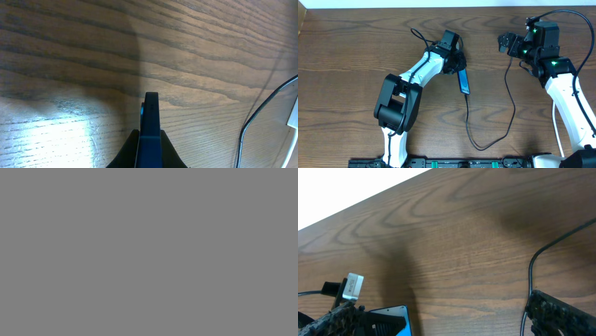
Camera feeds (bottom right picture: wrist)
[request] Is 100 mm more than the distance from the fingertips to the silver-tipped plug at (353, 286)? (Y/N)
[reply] N
